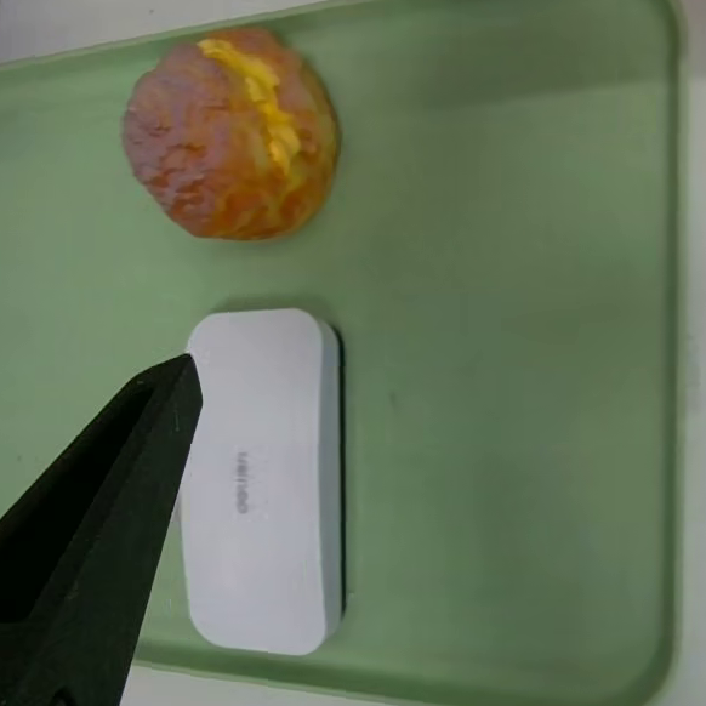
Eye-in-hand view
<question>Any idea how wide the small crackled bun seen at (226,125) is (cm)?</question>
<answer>7.4 cm</answer>
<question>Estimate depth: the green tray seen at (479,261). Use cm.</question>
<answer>29.3 cm</answer>
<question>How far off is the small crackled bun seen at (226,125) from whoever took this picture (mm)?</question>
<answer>268 mm</answer>
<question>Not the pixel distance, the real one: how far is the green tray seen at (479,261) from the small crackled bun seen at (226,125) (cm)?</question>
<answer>10.1 cm</answer>
